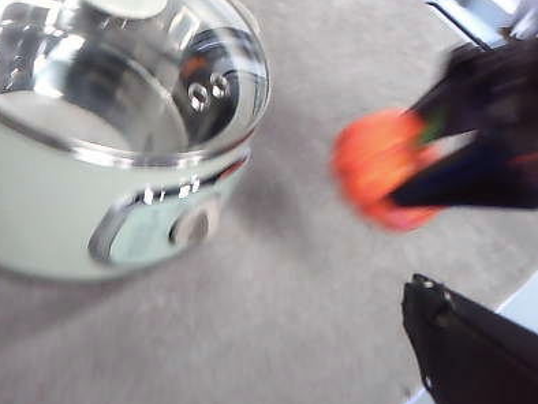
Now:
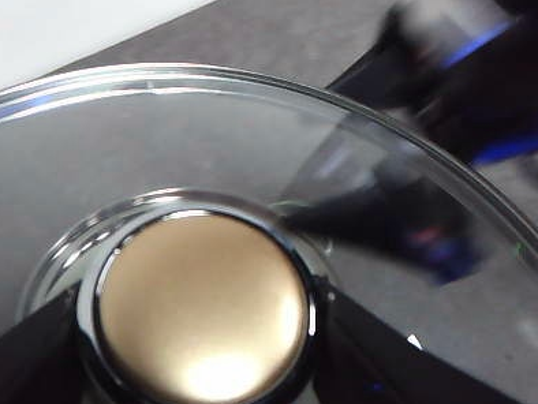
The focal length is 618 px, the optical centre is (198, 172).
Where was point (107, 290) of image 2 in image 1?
moved
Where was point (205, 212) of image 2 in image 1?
moved
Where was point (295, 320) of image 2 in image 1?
moved
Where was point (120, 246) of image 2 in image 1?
moved
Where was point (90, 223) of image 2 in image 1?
out of view
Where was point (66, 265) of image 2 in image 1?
out of view
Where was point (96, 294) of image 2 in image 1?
moved
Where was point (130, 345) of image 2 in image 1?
moved
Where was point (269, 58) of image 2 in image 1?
out of view
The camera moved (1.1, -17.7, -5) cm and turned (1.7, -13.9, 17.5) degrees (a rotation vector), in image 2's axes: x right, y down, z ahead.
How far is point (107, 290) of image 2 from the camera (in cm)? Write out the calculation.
Same point in image 1: it moved, so can't triangulate
Estimated depth: about 9.8 cm
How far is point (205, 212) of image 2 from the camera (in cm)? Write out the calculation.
Same point in image 1: it moved, so can't triangulate
Estimated depth: about 10.7 cm
